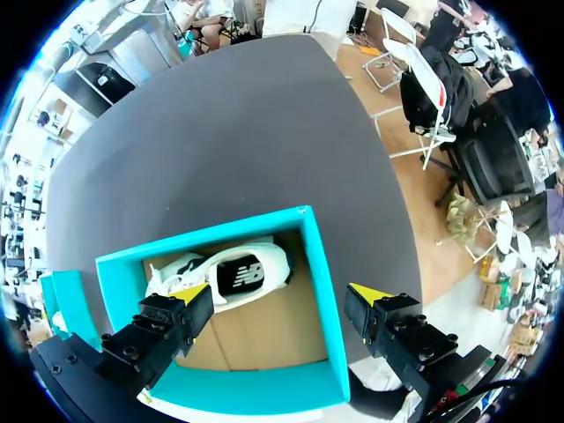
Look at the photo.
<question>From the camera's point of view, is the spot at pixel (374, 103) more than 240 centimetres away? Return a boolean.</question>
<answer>false</answer>
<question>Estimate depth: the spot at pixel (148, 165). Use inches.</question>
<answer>14.6</answer>
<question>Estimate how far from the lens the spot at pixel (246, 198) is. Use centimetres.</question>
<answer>34.7</answer>
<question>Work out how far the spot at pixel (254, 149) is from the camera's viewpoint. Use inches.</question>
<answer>14.2</answer>
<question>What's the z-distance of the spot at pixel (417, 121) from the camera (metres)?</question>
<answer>0.680</answer>
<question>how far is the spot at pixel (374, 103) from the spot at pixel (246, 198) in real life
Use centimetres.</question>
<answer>148.8</answer>
